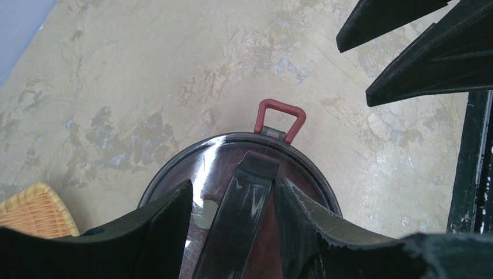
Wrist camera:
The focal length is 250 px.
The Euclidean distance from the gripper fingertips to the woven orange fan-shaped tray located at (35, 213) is 13.3 inches.
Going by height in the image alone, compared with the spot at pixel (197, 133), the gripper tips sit lower.
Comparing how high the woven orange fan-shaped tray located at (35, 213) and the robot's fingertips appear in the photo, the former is lower.
